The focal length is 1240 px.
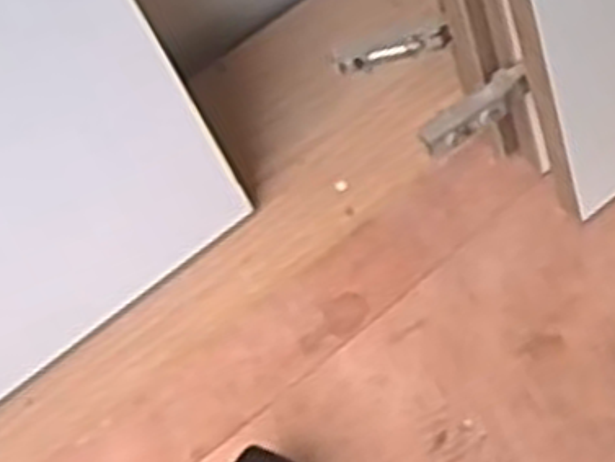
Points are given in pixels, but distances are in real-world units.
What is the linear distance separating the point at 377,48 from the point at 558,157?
127 mm

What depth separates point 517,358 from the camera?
0.751 metres

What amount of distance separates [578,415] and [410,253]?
0.492 feet

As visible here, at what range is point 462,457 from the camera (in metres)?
0.730

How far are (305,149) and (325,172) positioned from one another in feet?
0.073

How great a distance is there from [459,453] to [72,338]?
0.841ft

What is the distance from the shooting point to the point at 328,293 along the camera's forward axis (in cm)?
78.7

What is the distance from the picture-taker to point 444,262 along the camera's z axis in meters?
0.786

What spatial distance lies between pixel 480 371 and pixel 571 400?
5.9cm

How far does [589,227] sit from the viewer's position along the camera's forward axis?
30.77 inches

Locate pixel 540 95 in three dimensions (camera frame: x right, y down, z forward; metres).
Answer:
(0.133, -0.078, 0.703)

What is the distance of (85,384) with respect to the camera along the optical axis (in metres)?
0.794

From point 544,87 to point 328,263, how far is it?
18.6 centimetres

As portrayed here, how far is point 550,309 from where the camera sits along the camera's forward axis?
763mm

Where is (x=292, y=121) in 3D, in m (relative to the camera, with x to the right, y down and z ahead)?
(-0.009, -0.075, 0.867)

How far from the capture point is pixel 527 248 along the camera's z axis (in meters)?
0.780

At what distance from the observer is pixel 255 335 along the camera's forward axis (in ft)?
2.569

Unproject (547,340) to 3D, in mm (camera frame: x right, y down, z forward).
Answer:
(147, 67, 754)
